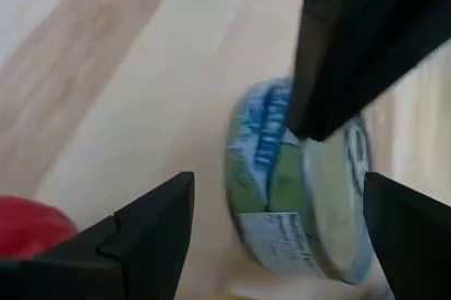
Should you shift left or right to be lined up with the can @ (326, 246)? right
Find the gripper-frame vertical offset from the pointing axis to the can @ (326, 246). down: 2.0 cm
